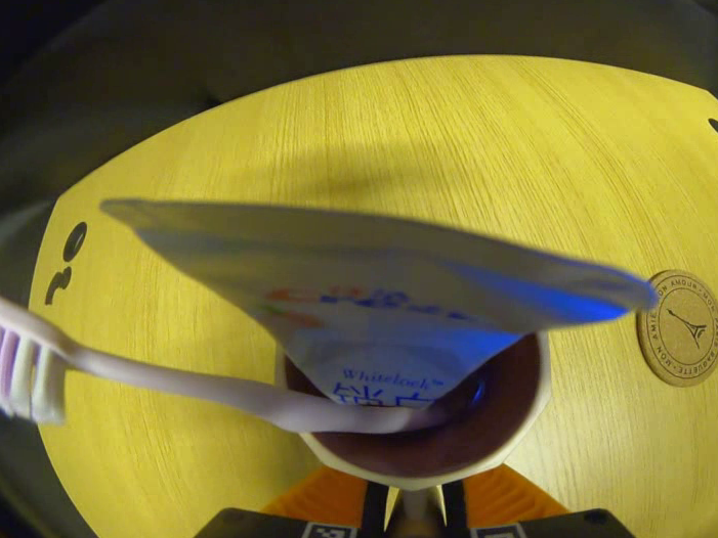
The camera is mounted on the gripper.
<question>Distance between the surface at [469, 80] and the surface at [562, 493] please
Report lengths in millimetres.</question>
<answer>394 millimetres or so.</answer>
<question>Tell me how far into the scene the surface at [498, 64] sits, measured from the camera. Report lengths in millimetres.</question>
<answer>Looks like 269 millimetres.</answer>
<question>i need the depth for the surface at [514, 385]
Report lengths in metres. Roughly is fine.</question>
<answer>It's roughly 0.08 metres from the lens.</answer>
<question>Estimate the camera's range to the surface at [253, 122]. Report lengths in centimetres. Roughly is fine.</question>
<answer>Roughly 28 centimetres.</answer>
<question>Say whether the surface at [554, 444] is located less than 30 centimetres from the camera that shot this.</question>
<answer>Yes</answer>
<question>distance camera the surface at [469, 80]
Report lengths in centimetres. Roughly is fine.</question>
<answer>I'd say 26 centimetres.</answer>
